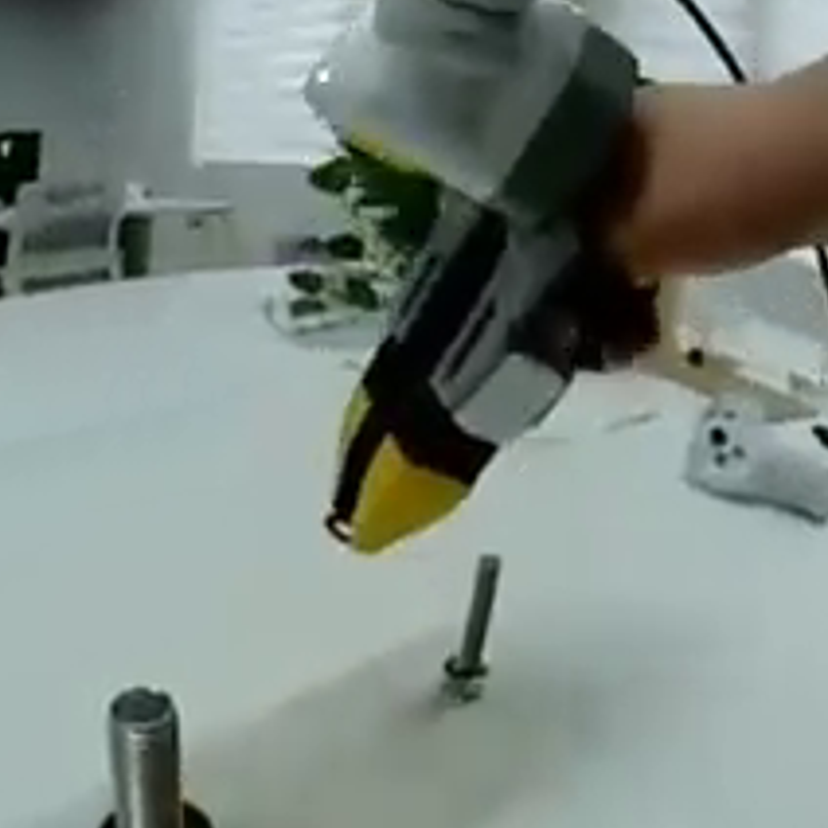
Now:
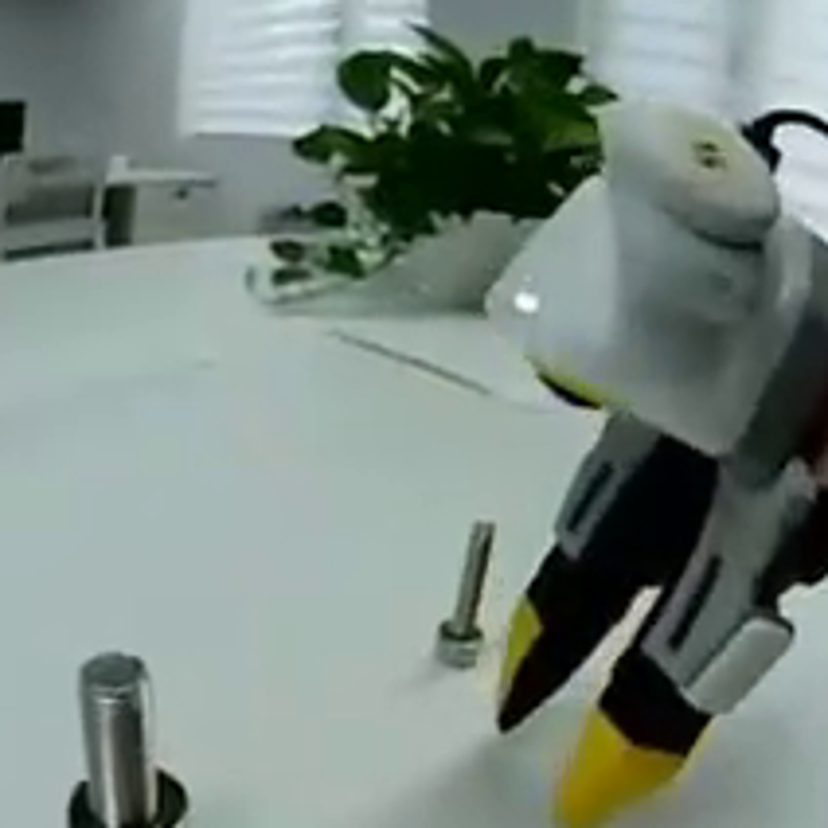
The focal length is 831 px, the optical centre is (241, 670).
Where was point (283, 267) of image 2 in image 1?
[300, 298]
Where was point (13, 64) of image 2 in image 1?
[29, 93]
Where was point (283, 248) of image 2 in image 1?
[300, 278]
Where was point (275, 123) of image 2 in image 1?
[291, 152]
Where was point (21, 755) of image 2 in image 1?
[43, 786]
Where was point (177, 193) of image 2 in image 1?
[193, 222]
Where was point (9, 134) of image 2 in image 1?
[26, 164]
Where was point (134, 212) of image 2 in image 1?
[150, 242]
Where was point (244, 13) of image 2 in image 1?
[258, 42]
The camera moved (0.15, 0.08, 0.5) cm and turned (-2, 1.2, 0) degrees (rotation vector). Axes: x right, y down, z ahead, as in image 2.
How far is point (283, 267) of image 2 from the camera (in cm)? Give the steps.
Match in image 1: (300, 298)
Lens distortion: too large to triangulate
Depth ≈ 81.9 cm
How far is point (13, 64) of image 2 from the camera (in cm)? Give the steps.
Match in image 1: (29, 93)
Lens distortion: too large to triangulate
Depth ≈ 430.3 cm
